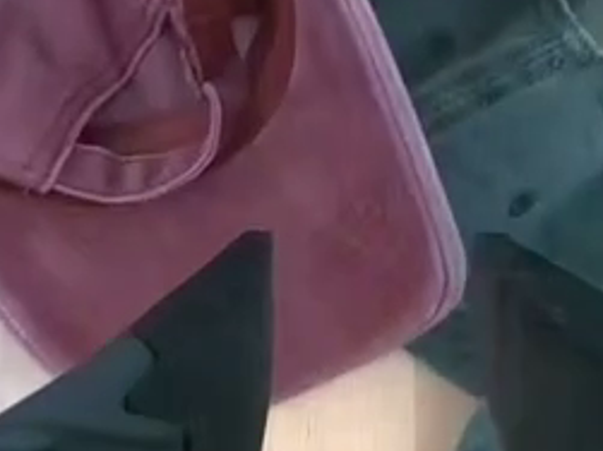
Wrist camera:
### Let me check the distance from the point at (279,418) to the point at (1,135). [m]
0.123 metres.

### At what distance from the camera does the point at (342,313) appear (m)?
0.228 metres.

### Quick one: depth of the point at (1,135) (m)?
0.225 metres.

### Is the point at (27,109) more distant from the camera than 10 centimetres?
Yes.

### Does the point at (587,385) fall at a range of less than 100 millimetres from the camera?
Yes.

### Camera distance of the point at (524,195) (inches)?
8.5 inches.

